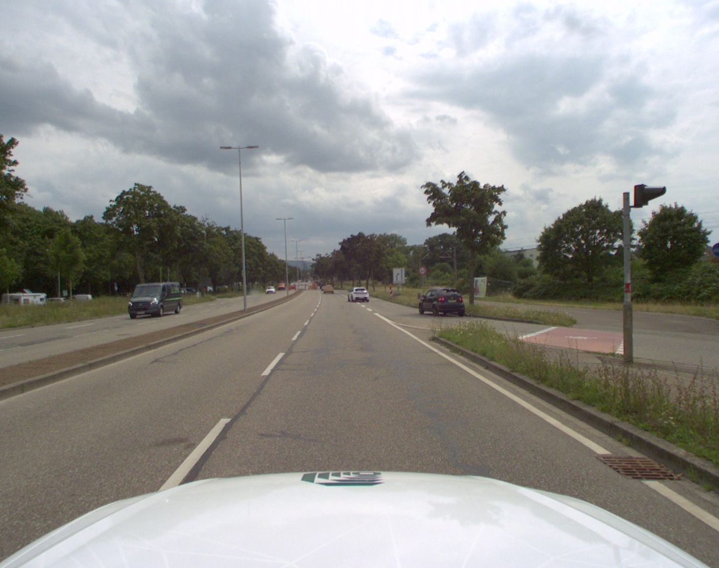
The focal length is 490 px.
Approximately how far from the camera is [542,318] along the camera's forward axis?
21946 mm

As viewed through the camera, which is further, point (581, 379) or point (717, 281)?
point (717, 281)

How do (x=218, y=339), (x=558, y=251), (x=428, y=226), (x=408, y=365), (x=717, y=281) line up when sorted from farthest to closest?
(x=558, y=251), (x=717, y=281), (x=428, y=226), (x=218, y=339), (x=408, y=365)

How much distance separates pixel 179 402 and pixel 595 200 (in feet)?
204

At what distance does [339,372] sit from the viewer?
8780 mm

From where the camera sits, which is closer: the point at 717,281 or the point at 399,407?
the point at 399,407

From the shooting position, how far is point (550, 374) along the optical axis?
6560 millimetres

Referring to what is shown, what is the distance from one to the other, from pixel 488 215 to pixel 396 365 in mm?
24192

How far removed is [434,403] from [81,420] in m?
4.33

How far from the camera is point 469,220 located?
2788 cm

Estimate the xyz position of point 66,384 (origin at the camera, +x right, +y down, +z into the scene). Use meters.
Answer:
(-4.80, 1.62, 7.72)

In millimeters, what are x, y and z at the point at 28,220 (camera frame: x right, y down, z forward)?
(-50185, -9385, 71248)

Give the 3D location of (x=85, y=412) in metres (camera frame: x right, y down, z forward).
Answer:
(-3.45, 1.60, 5.94)

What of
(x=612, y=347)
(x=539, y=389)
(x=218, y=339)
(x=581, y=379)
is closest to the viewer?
(x=581, y=379)

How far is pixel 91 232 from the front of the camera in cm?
7390

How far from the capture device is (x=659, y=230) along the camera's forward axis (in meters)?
53.0

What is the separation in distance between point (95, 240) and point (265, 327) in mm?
68230

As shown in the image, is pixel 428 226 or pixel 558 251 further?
pixel 558 251

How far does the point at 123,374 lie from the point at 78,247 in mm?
28722

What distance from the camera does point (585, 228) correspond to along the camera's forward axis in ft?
190

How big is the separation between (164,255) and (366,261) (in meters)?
32.5

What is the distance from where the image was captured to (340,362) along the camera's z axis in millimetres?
9907

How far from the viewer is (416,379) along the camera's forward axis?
26.4 feet
